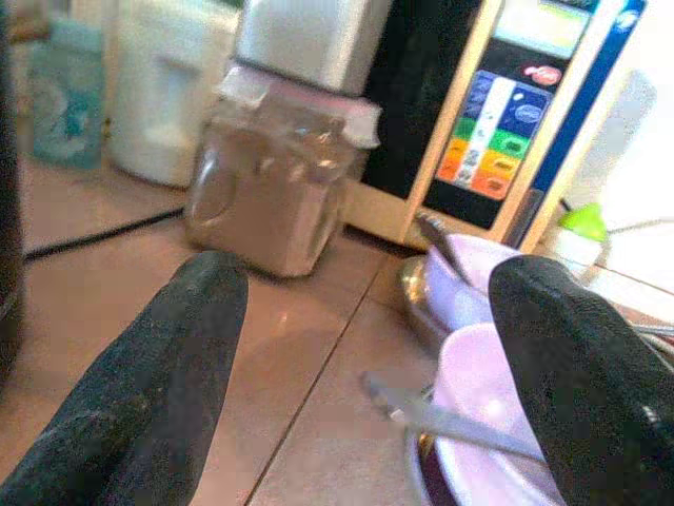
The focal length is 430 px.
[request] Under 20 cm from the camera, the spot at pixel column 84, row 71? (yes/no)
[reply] No.
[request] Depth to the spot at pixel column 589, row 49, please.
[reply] Its depth is about 34.5 cm.
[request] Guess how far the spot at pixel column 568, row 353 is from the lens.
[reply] I'd estimate 7.1 cm.
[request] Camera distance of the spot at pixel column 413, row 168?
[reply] The depth is 40.8 cm.
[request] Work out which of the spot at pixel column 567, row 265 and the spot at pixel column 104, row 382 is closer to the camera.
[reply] It's the spot at pixel column 104, row 382.
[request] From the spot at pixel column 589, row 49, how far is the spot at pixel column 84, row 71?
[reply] roughly 43.4 cm
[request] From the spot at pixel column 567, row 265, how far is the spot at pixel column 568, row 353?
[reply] That's roughly 43.4 cm.
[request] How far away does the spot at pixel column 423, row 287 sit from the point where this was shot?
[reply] About 31.5 cm from the camera.
